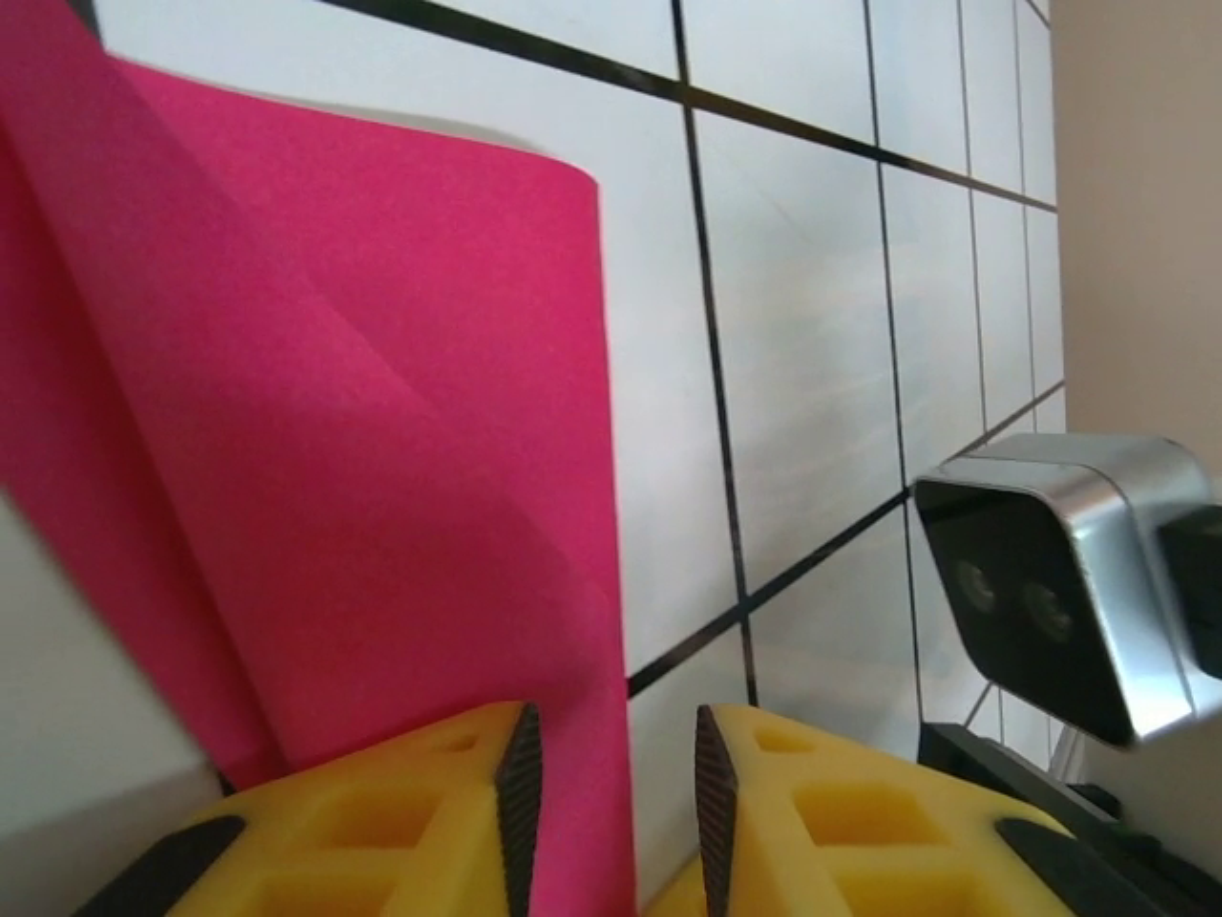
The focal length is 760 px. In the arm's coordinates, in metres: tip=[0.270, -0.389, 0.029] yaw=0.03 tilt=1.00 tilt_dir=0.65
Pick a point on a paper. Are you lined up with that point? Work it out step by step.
Paper: at (308, 409)
Going straight down, the gripper lands at: (519, 713)
Error right in the image: about -0.034 m
Error up in the image: about 0.039 m
Image right, in the arm's axes = (cos(yaw), sin(yaw)) = (cos(0.03), sin(0.03)) = (1.000, 0.030)
Image up, in the arm's axes = (-sin(yaw), cos(yaw)) = (-0.030, 1.000)
Move = error right * image right + error up * image up = -0.034 * (1.000, 0.030) + 0.039 * (-0.030, 1.000) = (-0.035, 0.038) m
Target = tip + move = (0.270, -0.389) + (-0.035, 0.038) = (0.235, -0.351) m
Length of the move = sqrt((-0.035)^2 + 0.038^2) = 0.052 m
Lined up (within 0.02 m)? 0.052 >= 0.02, so no
